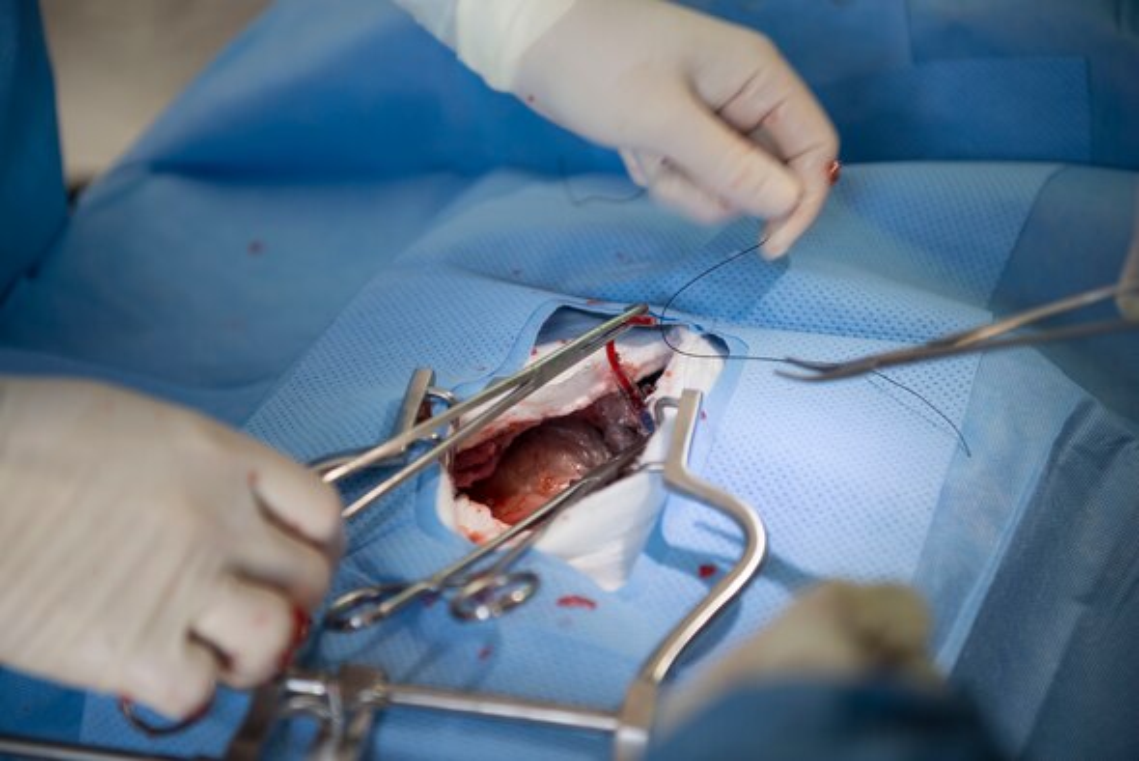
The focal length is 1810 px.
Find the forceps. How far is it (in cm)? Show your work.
Position in the image: (473, 404)
Edge pixels: (327, 481), (647, 308)
Span in the image = √((647 − 327)² + (481 − 308)²) = 364 px
Physical span ≈ 15.2 cm
Depth = focal length × physical span ÷ span in the image = 1810 × 15.2 ÷ 364 = 75.6 cm
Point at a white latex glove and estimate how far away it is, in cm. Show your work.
Position in the image: (823, 646)
Edge pixels: (663, 705), (927, 615)
Span in the image = √((927 − 663)² + (705 − 615)²) = 279 px
Physical span ≈ 8.2 cm
Depth = focal length × physical span ÷ span in the image = 1810 × 8.2 ÷ 279 = 53.2 cm
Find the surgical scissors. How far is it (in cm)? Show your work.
Position in the image: (487, 580)
Edge pixels: (336, 630), (645, 441)
Span in the image = √((645 − 336)² + (630 − 441)²) = 362 px
Physical span ≈ 13.8 cm
Depth = focal length × physical span ÷ span in the image = 1810 × 13.8 ÷ 362 = 69.0 cm
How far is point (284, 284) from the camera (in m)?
1.010
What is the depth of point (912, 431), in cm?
75.6
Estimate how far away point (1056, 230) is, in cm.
84.1
